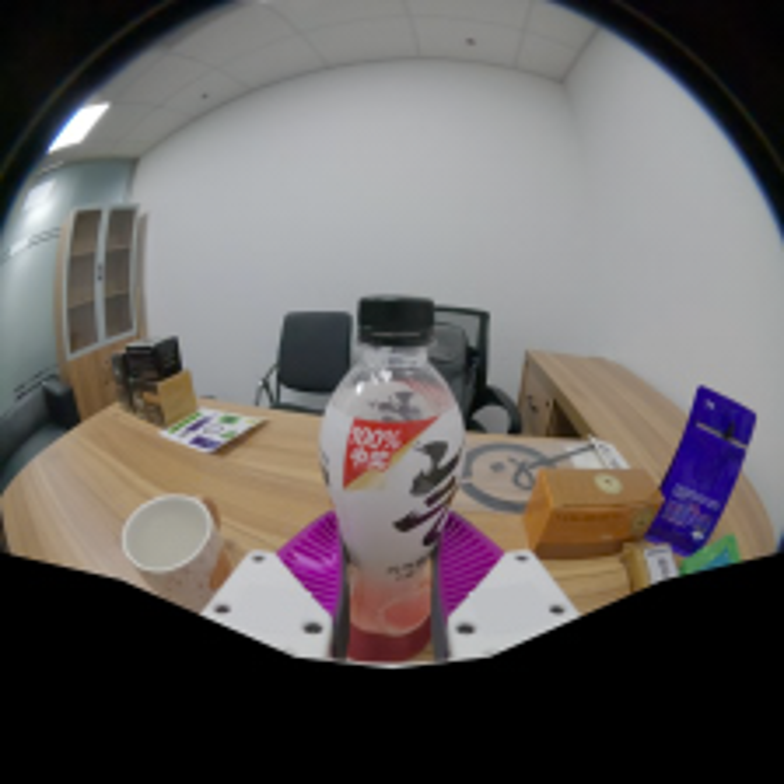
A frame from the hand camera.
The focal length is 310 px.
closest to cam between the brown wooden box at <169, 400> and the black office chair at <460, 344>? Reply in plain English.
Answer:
Between the black office chair at <460, 344> and the brown wooden box at <169, 400>, the nearer to the camera turns out to be the brown wooden box.
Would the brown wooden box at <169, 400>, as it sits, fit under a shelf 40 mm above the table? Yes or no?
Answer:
No.
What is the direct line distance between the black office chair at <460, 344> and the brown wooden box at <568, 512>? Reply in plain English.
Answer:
The actual distance between the black office chair at <460, 344> and the brown wooden box at <568, 512> is close to 861 mm.
